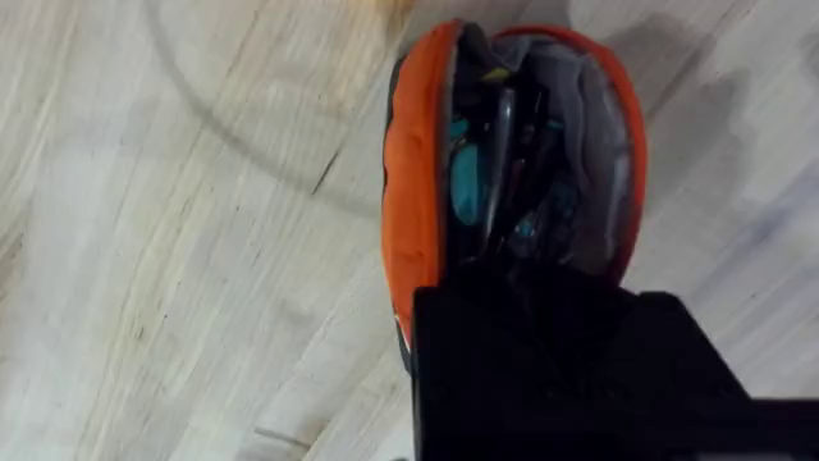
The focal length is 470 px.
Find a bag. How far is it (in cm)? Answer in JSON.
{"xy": [516, 136], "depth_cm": 22.0}
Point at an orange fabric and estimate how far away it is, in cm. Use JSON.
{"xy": [411, 218], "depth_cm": 18.1}
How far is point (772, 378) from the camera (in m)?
0.333
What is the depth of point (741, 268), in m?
0.290
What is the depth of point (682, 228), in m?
0.278
